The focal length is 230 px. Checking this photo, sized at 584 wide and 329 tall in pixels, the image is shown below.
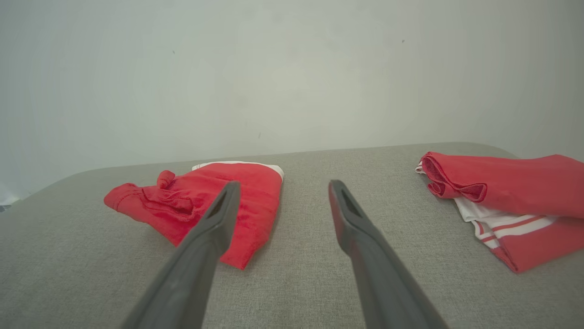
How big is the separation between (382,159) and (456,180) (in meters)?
0.135

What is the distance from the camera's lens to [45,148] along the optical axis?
2.387 ft

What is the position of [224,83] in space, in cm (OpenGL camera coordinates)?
(-16.7, 20.0, -56.2)

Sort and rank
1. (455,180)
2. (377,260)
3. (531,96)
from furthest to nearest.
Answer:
(531,96) → (455,180) → (377,260)

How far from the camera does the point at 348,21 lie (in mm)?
471

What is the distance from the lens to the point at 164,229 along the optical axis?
0.694 ft

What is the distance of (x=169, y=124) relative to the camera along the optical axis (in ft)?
2.061

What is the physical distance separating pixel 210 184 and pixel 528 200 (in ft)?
1.082

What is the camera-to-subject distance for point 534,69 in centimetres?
45.5

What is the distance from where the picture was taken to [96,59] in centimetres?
57.4

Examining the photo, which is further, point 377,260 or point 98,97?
point 98,97

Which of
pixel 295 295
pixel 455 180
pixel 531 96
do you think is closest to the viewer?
pixel 295 295

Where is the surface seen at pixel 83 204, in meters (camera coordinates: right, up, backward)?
(-0.340, -0.068, -0.356)

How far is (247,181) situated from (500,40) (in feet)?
1.928

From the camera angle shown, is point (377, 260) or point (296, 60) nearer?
point (377, 260)

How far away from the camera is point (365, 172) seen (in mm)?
344

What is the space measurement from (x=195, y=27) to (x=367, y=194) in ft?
1.732

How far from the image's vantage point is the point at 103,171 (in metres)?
0.493

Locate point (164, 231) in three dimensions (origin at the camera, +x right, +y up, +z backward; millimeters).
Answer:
(-120, -65, -212)

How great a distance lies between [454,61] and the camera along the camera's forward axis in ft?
1.562

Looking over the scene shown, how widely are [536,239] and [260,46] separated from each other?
55.3 cm

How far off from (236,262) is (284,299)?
0.051 metres

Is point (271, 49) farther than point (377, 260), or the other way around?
point (271, 49)
